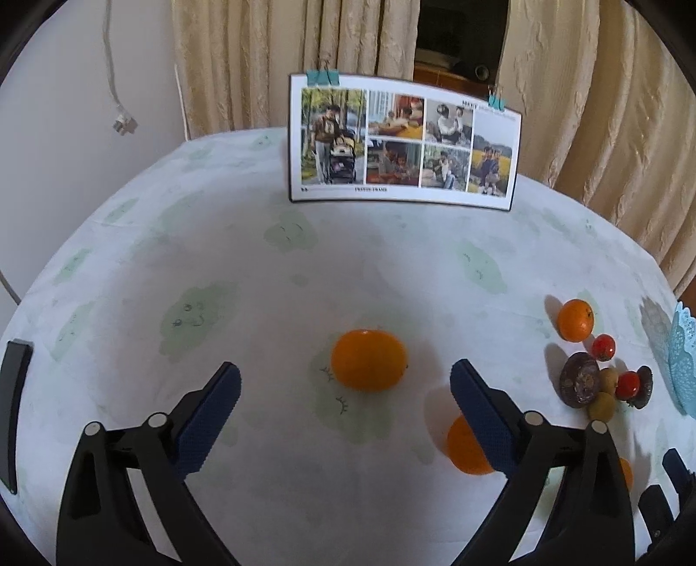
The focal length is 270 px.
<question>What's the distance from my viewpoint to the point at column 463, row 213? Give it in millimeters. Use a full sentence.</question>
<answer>The point at column 463, row 213 has a depth from the camera of 292 millimeters.</answer>
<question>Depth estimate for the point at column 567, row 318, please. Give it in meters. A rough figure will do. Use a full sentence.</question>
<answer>The estimated depth of the point at column 567, row 318 from the camera is 0.17 meters.</answer>
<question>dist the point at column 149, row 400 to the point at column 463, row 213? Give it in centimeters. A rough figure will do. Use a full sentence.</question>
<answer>A straight line from the point at column 149, row 400 to the point at column 463, row 213 would be 35 centimeters long.</answer>
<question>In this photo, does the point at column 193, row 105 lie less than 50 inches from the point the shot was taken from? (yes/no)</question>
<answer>Yes</answer>
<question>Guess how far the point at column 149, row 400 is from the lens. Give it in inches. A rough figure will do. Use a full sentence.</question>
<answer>Along the camera's viewing axis, the point at column 149, row 400 is 5 inches out.</answer>
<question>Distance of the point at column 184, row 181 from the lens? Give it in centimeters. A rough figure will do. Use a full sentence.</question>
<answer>The camera is separated from the point at column 184, row 181 by 31 centimeters.</answer>
